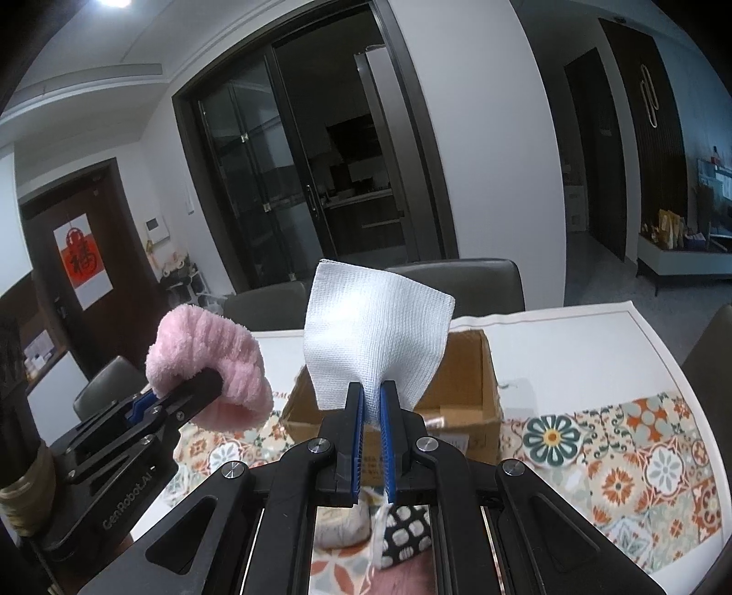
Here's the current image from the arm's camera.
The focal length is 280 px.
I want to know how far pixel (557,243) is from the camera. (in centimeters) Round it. 117 cm.
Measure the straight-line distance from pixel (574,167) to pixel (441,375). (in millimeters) 3541 mm.
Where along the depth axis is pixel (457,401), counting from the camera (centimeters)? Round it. 40 cm.
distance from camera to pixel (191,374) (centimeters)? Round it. 13 cm.
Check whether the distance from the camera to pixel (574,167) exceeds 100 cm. Yes.
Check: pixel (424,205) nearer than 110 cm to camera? No.
